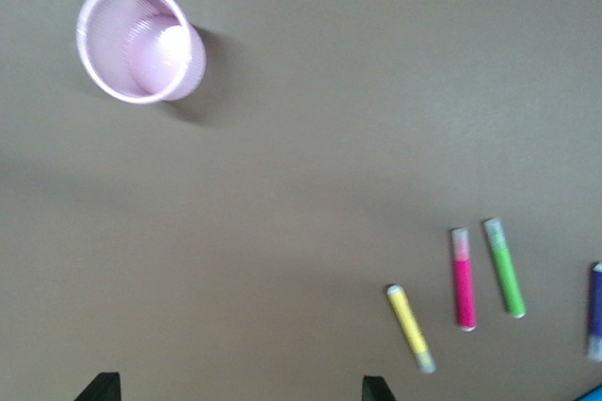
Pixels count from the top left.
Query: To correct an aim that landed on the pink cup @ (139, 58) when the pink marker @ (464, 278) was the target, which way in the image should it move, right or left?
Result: right
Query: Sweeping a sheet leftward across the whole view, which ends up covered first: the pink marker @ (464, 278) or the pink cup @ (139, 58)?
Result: the pink marker
